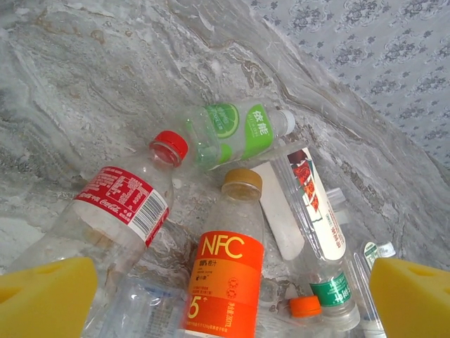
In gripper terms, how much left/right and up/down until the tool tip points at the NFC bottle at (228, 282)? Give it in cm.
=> 0.2cm to the left, then 9.4cm down
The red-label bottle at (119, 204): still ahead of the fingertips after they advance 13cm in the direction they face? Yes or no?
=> no
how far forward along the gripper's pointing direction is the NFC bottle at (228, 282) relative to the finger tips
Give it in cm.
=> about 8.1cm
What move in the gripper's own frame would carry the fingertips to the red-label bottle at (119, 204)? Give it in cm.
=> 7.2cm to the left, then 2.5cm down, then 8.0cm forward
